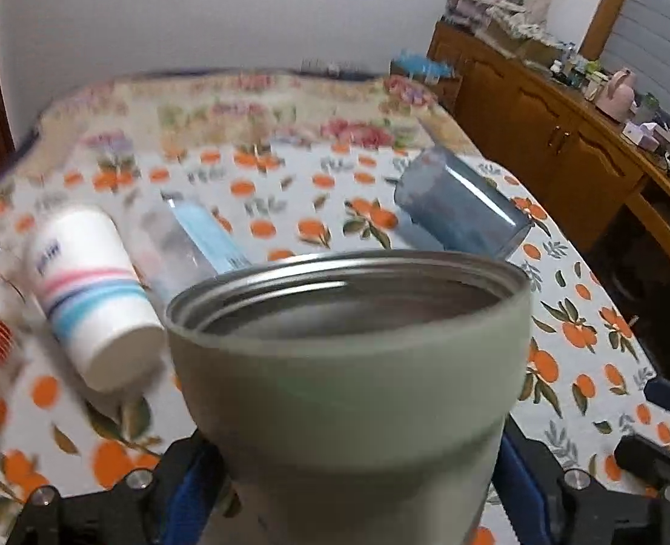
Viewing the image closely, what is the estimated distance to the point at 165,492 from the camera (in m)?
0.068

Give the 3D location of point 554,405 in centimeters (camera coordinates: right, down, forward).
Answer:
(15.5, 9.2, 21.7)

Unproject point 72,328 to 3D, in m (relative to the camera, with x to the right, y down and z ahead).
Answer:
(-0.125, 0.023, 0.142)

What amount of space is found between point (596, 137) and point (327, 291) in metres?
1.463

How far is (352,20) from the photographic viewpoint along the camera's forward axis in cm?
177.8

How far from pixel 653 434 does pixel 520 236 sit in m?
0.217

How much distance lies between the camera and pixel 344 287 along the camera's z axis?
0.404 ft

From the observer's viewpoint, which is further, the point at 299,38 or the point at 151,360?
the point at 299,38

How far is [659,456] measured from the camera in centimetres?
10.0

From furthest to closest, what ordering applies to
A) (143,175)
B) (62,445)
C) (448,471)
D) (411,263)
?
(143,175)
(62,445)
(411,263)
(448,471)

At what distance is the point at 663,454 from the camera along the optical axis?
9.9 centimetres

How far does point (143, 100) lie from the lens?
0.949m

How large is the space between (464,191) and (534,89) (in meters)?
1.509

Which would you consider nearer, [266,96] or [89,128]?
[89,128]

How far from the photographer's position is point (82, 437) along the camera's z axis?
0.151m

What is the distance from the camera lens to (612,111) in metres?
1.119

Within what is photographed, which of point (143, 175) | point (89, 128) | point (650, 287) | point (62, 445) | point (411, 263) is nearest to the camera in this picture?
point (411, 263)

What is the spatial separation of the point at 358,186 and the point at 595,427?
287 millimetres

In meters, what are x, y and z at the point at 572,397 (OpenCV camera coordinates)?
(0.176, 0.090, 0.224)

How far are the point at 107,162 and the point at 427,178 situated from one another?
29.7cm

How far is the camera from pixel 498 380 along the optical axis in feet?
0.205

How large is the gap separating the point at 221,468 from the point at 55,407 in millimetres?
145

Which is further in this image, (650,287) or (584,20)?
(584,20)
